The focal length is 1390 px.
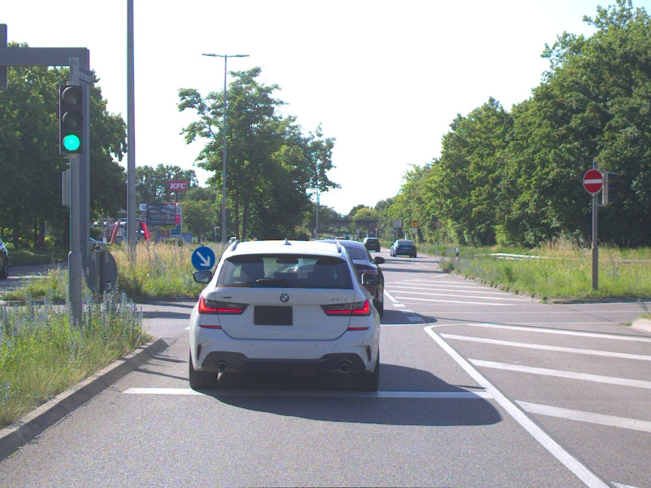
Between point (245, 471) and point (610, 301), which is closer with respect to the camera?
point (245, 471)

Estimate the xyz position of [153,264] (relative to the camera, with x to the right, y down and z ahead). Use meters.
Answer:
(-4.20, 0.50, 34.09)

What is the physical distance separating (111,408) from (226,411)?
3.22ft

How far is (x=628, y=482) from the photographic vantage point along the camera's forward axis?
871 centimetres

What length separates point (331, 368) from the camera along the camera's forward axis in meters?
12.2

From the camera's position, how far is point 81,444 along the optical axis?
32.4 feet

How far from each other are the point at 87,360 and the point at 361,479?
616 centimetres

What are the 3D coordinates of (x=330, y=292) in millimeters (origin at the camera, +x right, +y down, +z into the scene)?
(50, 421, 12256)

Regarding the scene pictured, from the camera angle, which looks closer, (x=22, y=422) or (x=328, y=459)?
(x=328, y=459)

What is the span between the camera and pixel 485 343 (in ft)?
65.5

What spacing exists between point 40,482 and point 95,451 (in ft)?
4.03

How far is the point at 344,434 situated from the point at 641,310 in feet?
66.1

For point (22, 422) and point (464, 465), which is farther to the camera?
point (22, 422)

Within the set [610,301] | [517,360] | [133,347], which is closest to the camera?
[133,347]

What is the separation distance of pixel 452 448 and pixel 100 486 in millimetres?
2750

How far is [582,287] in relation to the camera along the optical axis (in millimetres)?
34388

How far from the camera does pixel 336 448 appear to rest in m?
9.90

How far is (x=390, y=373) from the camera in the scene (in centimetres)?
1535

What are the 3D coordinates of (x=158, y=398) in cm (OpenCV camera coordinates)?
(-152, 140, 1271)

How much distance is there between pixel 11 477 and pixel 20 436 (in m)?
1.12

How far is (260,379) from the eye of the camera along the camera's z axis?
12.8 m

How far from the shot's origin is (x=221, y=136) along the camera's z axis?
7650 cm

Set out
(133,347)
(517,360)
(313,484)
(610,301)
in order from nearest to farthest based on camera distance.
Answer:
1. (313,484)
2. (133,347)
3. (517,360)
4. (610,301)
